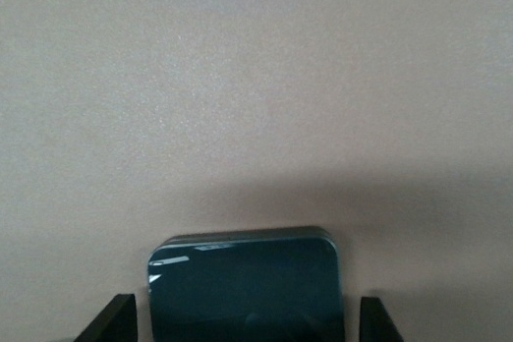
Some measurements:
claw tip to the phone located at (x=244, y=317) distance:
2 centimetres.
